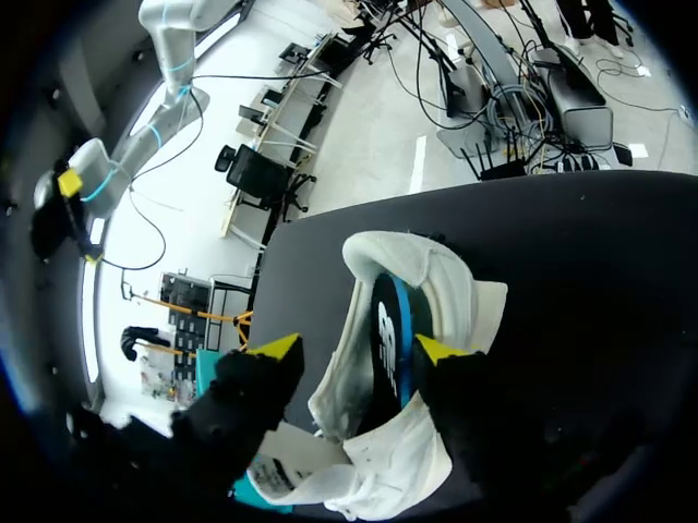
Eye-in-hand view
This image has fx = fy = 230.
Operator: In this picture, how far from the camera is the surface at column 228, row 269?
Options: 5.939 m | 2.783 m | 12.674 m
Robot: 2.783 m
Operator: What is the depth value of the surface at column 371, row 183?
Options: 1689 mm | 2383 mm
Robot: 1689 mm
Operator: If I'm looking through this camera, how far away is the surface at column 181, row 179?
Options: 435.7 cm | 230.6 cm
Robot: 230.6 cm
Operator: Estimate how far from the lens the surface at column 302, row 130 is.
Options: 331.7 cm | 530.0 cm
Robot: 331.7 cm
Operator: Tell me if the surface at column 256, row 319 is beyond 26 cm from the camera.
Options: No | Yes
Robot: Yes
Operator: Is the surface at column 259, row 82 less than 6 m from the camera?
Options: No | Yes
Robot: Yes
